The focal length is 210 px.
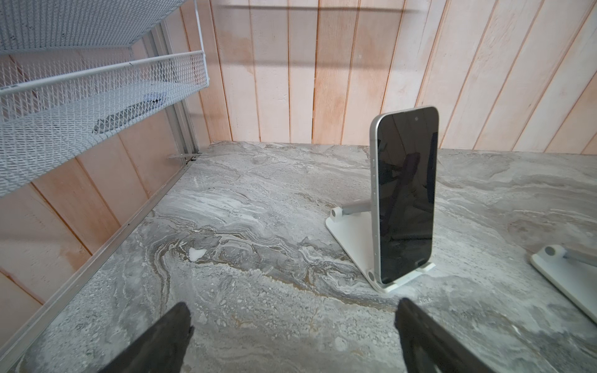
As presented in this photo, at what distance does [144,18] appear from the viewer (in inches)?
11.22

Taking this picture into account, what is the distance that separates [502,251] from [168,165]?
0.573 m

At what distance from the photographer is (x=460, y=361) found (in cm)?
6.1

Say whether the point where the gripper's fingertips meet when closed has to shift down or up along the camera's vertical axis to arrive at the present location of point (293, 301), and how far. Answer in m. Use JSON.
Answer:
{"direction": "down", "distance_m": 0.050}

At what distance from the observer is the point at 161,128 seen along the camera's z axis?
0.429 m

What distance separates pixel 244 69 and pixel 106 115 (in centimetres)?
28.1

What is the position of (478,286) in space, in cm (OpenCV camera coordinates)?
(19.5, 9.1, 21.9)

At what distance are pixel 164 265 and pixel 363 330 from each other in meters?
0.221

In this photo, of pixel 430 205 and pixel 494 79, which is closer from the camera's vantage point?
pixel 430 205

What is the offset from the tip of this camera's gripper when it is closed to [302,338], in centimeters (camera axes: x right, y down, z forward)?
(1.0, 6.8, 8.9)

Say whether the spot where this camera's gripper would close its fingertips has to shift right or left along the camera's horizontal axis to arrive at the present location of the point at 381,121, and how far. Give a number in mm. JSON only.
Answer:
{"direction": "right", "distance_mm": 68}

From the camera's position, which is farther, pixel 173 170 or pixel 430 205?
pixel 173 170

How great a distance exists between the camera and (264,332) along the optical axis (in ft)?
0.615

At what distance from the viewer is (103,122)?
0.646 ft

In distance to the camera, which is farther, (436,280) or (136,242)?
(136,242)

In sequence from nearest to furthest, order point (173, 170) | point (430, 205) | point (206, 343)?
1. point (206, 343)
2. point (430, 205)
3. point (173, 170)

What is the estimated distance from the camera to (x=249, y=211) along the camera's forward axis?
0.309 meters

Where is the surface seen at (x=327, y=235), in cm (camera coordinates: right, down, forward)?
(4.5, 5.2, 27.3)

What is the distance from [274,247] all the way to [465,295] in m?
0.206

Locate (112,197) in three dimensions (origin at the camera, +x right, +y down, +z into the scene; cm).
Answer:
(-28.8, 0.7, 33.5)

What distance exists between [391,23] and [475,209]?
0.316m

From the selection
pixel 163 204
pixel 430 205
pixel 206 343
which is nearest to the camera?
pixel 206 343

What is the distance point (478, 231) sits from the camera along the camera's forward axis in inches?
10.85

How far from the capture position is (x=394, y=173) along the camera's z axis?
0.175 meters

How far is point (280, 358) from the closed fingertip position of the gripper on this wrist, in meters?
0.110

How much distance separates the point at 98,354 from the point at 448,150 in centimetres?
61.3

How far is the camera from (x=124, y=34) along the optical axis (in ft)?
0.970
